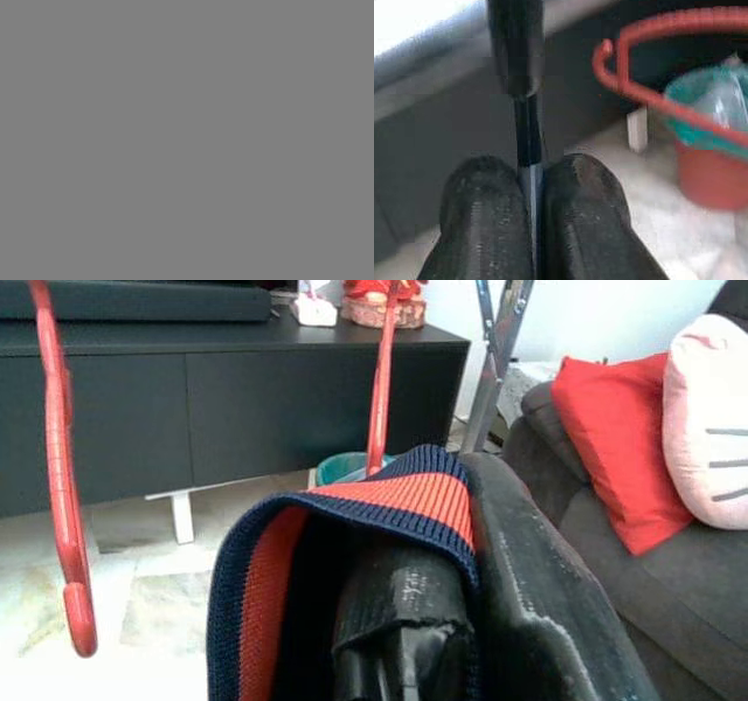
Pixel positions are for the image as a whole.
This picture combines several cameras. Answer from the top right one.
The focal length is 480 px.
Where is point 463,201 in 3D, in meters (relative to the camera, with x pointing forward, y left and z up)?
(0.078, 0.016, -0.010)

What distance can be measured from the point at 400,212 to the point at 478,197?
80.9cm

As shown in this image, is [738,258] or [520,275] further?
[738,258]

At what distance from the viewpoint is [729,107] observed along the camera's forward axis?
1070mm

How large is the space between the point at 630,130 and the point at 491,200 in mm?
1265

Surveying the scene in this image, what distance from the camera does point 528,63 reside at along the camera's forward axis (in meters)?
0.079

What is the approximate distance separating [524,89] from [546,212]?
0.070 feet

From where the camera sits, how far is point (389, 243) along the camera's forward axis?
83.4cm

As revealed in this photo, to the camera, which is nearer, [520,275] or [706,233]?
[520,275]

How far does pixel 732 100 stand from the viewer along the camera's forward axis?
107.5 centimetres

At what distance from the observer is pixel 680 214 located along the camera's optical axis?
45.18 inches

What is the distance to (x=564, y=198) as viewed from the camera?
76 mm

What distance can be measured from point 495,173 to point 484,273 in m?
0.028

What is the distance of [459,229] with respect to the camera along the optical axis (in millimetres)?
71

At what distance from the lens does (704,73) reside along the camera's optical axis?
1145 mm

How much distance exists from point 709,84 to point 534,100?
1104 mm

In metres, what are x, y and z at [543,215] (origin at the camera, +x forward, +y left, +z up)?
(0.081, 0.003, -0.013)

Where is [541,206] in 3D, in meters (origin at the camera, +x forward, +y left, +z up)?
(0.083, 0.004, -0.012)

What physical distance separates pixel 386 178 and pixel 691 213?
0.712m

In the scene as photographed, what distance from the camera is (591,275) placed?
61mm
